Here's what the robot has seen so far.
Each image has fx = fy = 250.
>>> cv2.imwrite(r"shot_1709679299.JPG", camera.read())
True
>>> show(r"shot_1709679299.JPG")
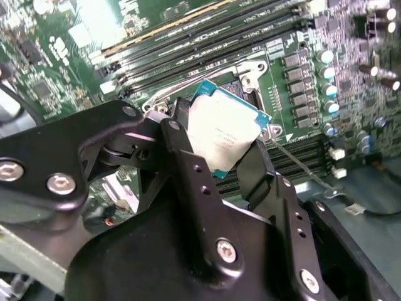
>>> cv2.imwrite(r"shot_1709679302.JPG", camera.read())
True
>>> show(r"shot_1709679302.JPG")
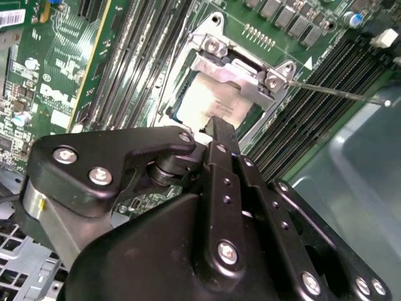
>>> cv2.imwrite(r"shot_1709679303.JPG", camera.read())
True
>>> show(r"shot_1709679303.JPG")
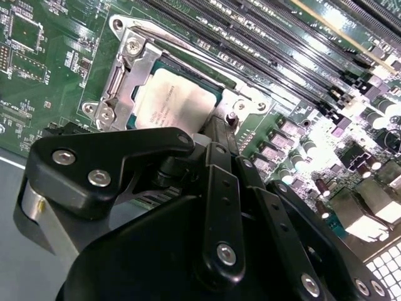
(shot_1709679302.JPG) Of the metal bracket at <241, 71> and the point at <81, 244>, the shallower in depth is the point at <81, 244>.
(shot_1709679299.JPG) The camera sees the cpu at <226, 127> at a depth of 14.9 cm.
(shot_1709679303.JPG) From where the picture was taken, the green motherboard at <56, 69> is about 14.9 cm away.
